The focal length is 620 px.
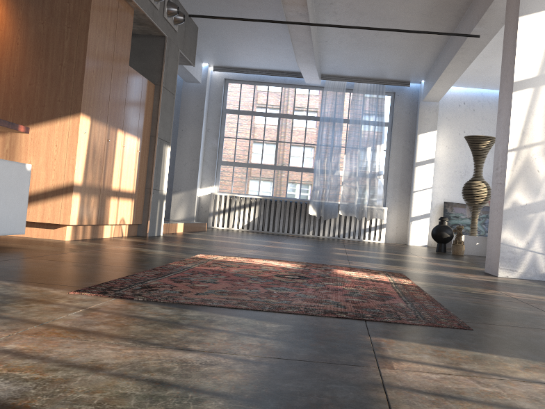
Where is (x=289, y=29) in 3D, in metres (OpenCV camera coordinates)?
(0.28, -2.87, 10.10)

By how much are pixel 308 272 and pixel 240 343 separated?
270 cm

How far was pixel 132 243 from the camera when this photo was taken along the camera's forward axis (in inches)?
261

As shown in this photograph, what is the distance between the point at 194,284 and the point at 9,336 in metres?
1.60

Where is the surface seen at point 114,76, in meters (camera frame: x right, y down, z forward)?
(-1.75, -1.42, 7.01)

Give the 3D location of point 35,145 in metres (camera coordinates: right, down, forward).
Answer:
(-2.33, -0.58, 6.27)

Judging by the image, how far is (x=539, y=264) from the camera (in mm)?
6103

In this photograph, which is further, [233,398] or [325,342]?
[325,342]

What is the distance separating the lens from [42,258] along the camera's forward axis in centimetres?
431

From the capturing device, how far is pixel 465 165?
14900 mm

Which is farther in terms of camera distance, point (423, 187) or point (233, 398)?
point (423, 187)

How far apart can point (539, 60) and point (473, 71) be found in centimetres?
747

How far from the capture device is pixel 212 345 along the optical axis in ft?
6.43

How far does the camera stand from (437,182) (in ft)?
49.1

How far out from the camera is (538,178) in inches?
241

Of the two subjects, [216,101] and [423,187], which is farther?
[216,101]

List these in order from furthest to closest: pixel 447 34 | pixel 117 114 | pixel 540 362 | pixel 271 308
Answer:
1. pixel 447 34
2. pixel 117 114
3. pixel 271 308
4. pixel 540 362

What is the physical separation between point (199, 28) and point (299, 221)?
537 cm

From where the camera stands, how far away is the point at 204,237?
953 cm

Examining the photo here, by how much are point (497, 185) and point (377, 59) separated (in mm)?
7250

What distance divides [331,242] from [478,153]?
3361 mm

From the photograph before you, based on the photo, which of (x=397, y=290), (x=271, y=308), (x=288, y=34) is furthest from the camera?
(x=288, y=34)

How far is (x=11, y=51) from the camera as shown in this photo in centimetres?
632
